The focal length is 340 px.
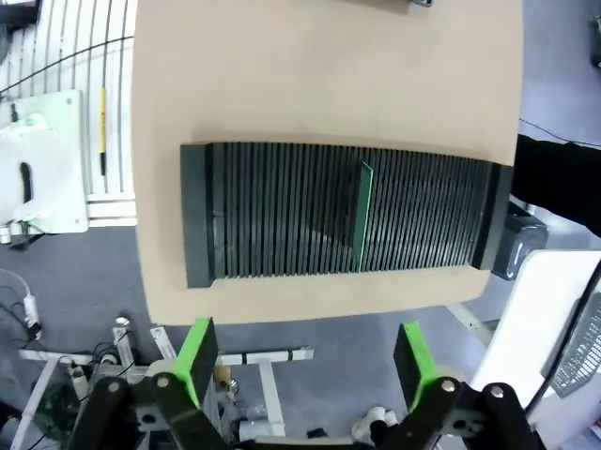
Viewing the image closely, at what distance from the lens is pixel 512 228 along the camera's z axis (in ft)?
4.048

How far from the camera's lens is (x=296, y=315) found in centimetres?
50.9

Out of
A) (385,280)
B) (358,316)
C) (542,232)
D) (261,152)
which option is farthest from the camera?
(358,316)

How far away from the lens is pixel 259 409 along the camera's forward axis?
1.769 meters

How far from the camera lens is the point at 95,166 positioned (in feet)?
1.609

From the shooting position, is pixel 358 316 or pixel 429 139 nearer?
pixel 429 139

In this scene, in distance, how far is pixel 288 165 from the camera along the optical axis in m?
0.408

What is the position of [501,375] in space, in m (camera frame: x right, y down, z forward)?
(0.545, 0.387, 0.740)

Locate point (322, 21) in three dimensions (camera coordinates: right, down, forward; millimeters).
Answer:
(27, -270, 368)

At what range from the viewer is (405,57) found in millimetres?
405

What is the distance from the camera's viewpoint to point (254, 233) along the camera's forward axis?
1.400 feet

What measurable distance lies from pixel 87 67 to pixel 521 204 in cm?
199.9

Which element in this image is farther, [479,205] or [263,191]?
[479,205]

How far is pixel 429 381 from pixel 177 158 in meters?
0.386

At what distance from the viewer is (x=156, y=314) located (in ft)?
1.519

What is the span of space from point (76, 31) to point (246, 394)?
180.7 cm

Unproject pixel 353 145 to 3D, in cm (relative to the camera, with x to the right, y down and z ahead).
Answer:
(6.7, -11.2, 41.8)

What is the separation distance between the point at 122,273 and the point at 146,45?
1.234 meters

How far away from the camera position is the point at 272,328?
1.596 m

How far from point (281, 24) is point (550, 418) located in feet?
15.095

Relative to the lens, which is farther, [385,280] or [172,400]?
[385,280]

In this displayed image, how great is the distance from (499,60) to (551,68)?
1.669 metres

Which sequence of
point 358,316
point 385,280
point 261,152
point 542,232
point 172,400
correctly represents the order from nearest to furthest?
1. point 172,400
2. point 261,152
3. point 385,280
4. point 542,232
5. point 358,316
